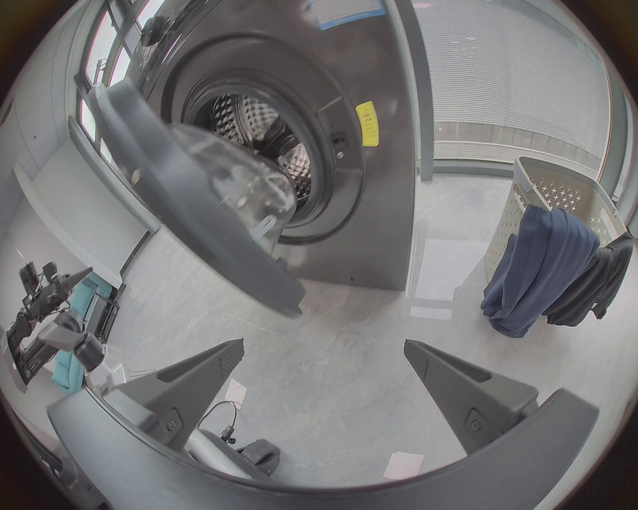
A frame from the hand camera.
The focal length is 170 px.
Is the separation between point x=399, y=405 and the camera under 10 cm?
nope
please estimate depth for point x=368, y=341
It's roughly 46.6 cm from the lens.
Estimate depth: point x=360, y=97.
Roughly 15.2 cm.
Point x=413, y=157 is how far from the camera?
Somewhere near 19.2 cm.
What distance is point x=455, y=124 from the camera at?
59.5 cm, roughly.
How much greater is the camera distance to point x=420, y=132 than to point x=238, y=401?
Point x=420, y=132 is 15.4 cm farther back.
distance from point x=420, y=132 to point x=455, y=124?
Roughly 25.6 cm.
